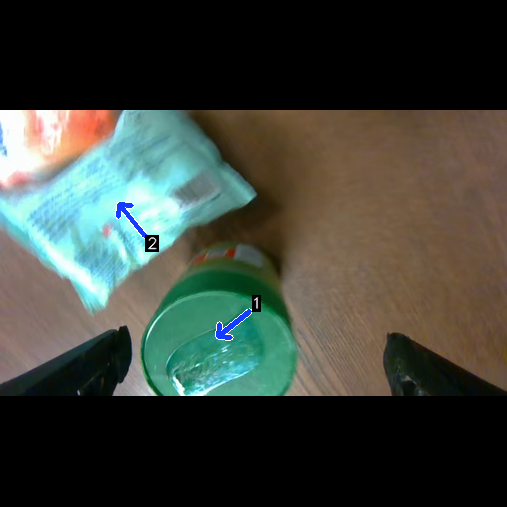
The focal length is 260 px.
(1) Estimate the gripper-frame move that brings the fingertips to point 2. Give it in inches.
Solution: Left: 2.8 inches, up: 1.5 inches, forward: 2.4 inches
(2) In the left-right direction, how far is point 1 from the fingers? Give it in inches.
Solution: Left: 0.5 inches
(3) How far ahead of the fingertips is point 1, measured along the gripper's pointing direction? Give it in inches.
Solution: 0.3 inches
